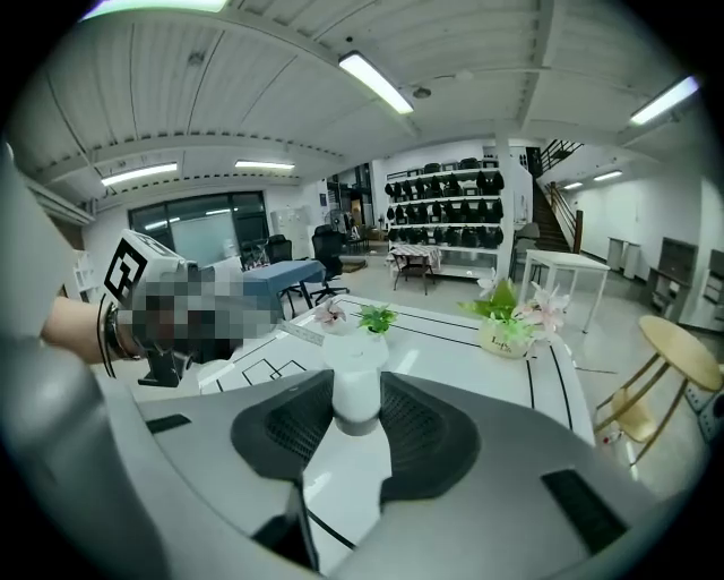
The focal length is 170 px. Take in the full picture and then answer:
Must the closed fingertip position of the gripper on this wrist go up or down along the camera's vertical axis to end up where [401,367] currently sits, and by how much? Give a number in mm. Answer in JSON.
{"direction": "down", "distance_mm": 118}

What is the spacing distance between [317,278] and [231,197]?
4.139m

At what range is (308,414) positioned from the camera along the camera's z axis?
0.074m

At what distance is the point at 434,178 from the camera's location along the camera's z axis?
7.810 feet

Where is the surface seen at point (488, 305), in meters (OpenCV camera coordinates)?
(0.269, 0.037, 0.309)

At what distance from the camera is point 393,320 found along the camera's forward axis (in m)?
0.395

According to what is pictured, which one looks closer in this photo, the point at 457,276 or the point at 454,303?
the point at 454,303

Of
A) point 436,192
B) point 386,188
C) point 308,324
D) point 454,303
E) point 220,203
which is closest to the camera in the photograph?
point 308,324

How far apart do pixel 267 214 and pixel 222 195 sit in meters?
1.366

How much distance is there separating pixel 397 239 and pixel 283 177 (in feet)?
12.734

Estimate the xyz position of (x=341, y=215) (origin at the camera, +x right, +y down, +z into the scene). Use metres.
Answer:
(-0.664, -2.484, 5.630)

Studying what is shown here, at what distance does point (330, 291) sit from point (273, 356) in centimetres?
229.4

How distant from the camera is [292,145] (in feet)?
8.633

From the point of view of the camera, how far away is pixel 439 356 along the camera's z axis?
35.1cm

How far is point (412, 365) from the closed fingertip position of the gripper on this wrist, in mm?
287

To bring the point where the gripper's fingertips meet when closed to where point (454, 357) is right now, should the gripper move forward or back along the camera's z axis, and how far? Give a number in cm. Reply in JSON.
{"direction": "forward", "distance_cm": 23.3}

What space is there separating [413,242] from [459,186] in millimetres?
1294

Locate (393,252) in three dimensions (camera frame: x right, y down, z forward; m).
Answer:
(0.505, -0.545, 2.563)

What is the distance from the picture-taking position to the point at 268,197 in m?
4.145

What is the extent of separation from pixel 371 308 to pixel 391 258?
2.253 meters

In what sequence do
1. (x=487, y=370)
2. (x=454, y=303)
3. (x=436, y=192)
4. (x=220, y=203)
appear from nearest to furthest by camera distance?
(x=487, y=370), (x=454, y=303), (x=436, y=192), (x=220, y=203)

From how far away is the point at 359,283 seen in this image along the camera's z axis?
3.322 metres

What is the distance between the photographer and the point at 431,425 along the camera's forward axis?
64mm

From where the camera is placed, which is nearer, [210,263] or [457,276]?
[457,276]

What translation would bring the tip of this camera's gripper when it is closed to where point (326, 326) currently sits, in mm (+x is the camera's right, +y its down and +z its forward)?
(-87, 57, 357)

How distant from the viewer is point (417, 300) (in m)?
2.365

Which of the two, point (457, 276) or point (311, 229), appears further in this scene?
point (311, 229)
